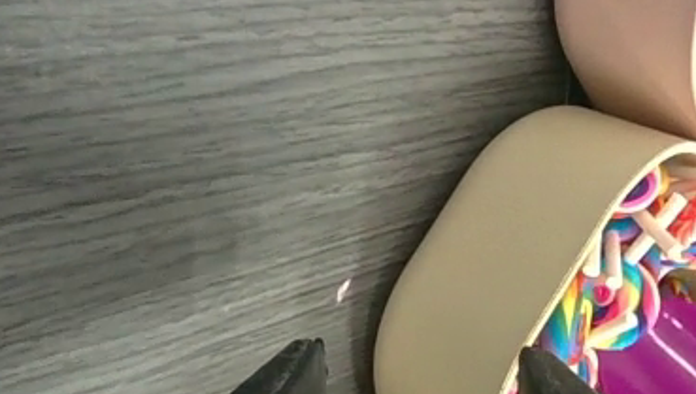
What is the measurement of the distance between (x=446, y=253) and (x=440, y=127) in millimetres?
29

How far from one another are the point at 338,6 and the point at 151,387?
0.264 feet

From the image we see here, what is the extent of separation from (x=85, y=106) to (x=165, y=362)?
0.176 ft

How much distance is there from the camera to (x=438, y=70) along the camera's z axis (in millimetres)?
182

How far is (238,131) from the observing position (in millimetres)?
151

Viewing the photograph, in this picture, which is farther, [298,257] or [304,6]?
[298,257]

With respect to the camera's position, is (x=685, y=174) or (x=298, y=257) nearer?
(x=298, y=257)

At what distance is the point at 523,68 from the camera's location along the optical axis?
20.2 centimetres

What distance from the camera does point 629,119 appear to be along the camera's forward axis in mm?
195

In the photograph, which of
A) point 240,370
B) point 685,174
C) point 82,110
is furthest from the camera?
point 685,174

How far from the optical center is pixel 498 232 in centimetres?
17.8

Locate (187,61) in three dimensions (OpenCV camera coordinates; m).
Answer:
(-0.026, -0.022, 0.139)

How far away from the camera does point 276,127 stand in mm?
157

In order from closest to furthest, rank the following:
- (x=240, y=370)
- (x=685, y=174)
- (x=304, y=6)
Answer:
(x=304, y=6) → (x=240, y=370) → (x=685, y=174)

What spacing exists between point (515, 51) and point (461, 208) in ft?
0.14

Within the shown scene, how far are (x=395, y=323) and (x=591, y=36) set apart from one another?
0.08 meters

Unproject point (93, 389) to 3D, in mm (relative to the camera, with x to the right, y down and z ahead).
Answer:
(-45, 35, 149)

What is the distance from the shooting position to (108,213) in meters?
0.14

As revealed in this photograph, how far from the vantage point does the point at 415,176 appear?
189 millimetres

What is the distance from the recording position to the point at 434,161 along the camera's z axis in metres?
0.19

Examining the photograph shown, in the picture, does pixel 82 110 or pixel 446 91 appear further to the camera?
pixel 446 91

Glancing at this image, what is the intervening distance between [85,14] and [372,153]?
6.9 centimetres

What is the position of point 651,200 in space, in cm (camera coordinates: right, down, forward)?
(7.1, 0.1, 18.4)
